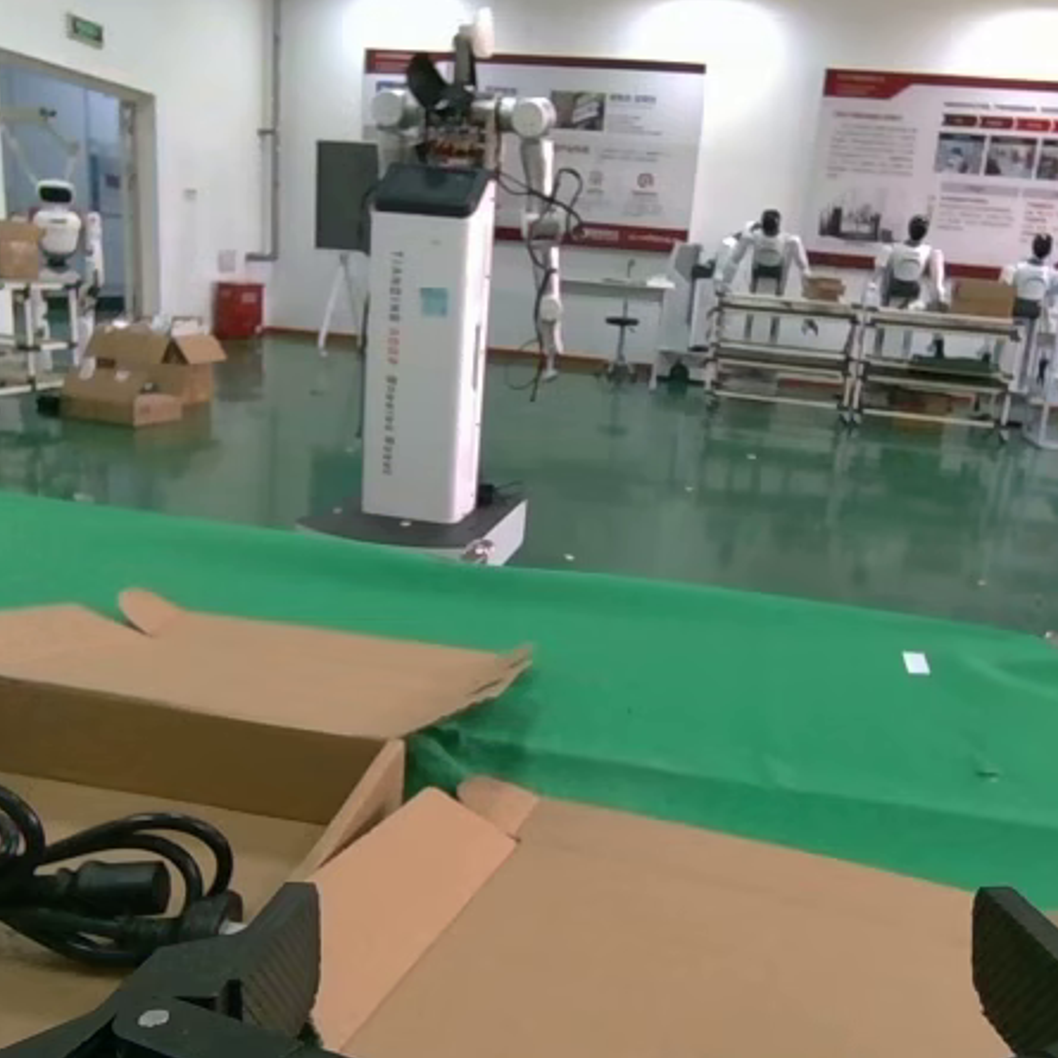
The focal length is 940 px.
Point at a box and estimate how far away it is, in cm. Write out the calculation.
Position in the image: (980, 300)
Edges: (954, 295), (1013, 302)
Size in pixels = √((1013 − 954)² + (302 − 295)²) = 59 px
Real size ≈ 34.0 cm
Depth = focal length × real size / size in pixels = 940 × 34.0 / 59 = 541.7 cm
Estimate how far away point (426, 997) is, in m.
0.327
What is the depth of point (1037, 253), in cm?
583.4
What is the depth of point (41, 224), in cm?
471.9
